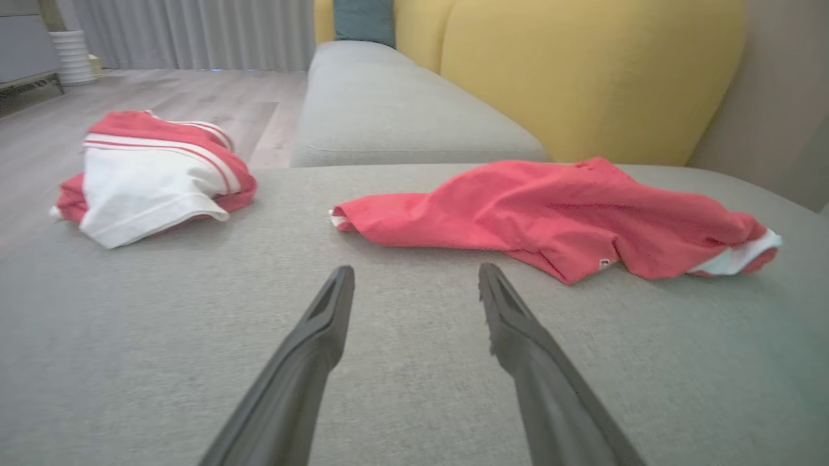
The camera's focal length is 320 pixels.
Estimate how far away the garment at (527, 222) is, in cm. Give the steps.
Real span ≈ 36.6 cm
Edge pixels: (337, 228), (751, 216)
Apparent span = sqrt((751 - 337)^2 + (228 - 216)^2) = 414 px
Distance = focal length * real span / apparent span = 320 * 36.6 / 414 = 28.3 cm
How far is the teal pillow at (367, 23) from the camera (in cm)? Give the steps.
Real span ≈ 43.2 cm
Edge pixels: (335, 23), (393, 23)
Apparent span = 393 - 335 = 58 px
Distance = focal length * real span / apparent span = 320 * 43.2 / 58 = 238.3 cm
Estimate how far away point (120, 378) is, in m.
0.174
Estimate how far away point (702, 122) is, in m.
0.661
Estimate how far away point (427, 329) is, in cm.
21.4
